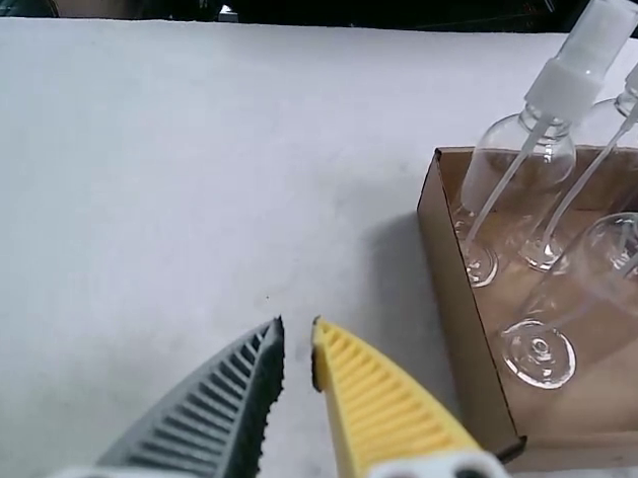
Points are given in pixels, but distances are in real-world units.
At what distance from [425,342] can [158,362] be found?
13.8cm

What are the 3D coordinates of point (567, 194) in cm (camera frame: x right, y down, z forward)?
(12.8, -2.3, 23.8)

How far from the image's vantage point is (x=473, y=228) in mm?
237

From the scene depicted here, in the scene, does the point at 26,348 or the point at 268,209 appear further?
the point at 268,209

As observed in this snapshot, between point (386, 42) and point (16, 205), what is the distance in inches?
12.44

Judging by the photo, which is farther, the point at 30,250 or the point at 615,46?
the point at 30,250

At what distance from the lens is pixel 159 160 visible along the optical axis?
313 mm

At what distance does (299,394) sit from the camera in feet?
0.737

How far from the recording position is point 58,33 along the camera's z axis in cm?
39.5

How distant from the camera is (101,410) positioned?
0.215 meters

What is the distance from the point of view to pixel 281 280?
263 mm

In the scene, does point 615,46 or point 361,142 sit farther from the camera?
point 361,142

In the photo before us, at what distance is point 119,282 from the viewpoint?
25.6 cm

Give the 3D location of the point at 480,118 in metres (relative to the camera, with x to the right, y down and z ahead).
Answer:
(0.124, -0.092, 0.354)

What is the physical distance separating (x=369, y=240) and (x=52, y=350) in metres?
0.182

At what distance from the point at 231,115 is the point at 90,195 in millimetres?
115

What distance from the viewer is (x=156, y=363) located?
0.754ft
